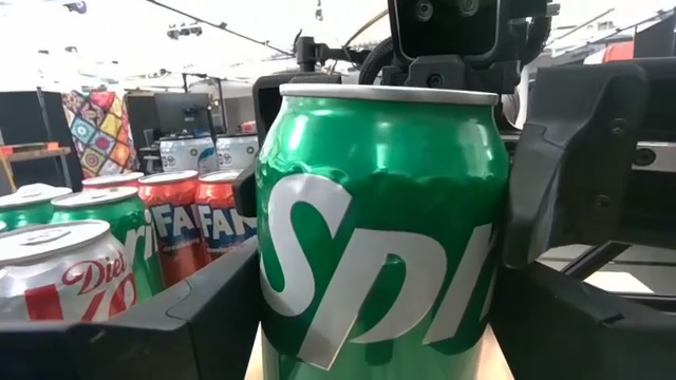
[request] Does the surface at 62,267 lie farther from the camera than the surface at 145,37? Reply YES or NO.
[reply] NO
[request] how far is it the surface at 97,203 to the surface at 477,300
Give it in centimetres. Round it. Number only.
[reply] 26
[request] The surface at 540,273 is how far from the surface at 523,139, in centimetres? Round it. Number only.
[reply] 4
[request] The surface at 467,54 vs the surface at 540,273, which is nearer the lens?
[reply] surface at 540,273
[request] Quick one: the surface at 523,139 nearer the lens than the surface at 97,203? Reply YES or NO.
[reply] YES
